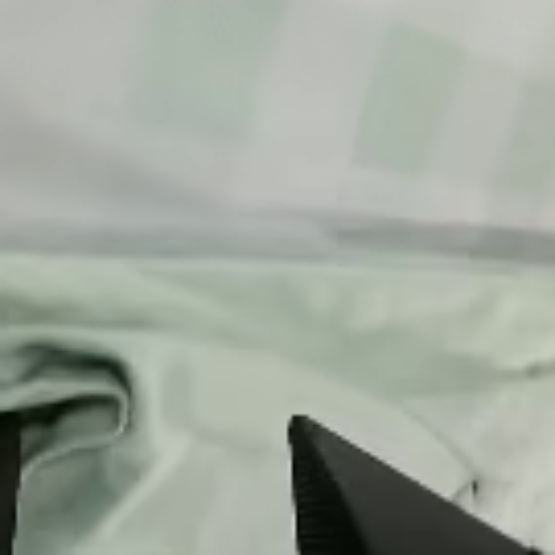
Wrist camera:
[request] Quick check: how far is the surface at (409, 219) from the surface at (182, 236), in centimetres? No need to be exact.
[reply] Approximately 9 cm.
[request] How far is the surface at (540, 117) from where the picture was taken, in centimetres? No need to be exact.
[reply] 34 cm or so.
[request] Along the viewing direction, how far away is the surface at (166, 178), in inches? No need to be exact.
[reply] Depth: 9 in.
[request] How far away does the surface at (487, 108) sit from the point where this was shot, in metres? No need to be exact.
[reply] Maybe 0.31 m.
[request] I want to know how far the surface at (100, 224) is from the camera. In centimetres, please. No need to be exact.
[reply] Looks like 22 cm.
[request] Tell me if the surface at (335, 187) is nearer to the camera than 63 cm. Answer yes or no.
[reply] yes
